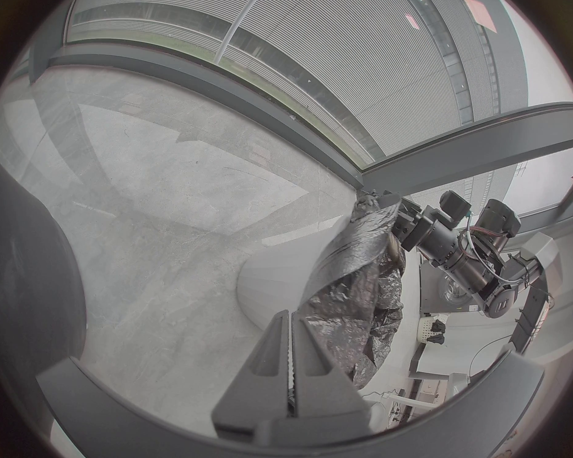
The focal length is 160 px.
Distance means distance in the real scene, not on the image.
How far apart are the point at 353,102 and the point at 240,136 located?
36.5 centimetres

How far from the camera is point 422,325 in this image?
1.289 m

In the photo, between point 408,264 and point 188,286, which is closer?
point 188,286

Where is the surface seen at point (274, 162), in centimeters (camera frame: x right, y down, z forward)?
(-3.5, -18.5, 42.6)

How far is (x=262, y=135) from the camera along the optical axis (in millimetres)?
416

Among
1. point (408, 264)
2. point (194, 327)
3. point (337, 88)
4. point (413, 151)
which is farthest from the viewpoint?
point (408, 264)

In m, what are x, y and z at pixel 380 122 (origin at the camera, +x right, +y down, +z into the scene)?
(0.326, -0.376, 0.441)

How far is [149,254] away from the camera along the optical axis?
215 millimetres

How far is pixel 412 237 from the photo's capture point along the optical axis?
217mm

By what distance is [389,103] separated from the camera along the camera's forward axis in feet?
1.197

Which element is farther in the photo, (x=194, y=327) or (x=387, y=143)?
(x=387, y=143)

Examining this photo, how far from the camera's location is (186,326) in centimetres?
22.7

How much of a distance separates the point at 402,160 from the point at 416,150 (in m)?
0.077

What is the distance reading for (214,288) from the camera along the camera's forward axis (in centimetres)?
27.5

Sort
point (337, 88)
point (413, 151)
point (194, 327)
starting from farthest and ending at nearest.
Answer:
point (413, 151)
point (337, 88)
point (194, 327)

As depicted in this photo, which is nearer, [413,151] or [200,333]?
[200,333]

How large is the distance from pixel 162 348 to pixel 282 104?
26.76 inches

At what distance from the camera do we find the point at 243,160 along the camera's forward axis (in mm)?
365

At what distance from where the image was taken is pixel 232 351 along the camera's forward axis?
0.264 meters

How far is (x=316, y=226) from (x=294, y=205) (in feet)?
0.330

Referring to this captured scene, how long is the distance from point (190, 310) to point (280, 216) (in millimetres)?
292

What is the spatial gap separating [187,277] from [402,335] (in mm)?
1557

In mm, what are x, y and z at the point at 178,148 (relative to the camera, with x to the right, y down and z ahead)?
(-224, -166, 269)
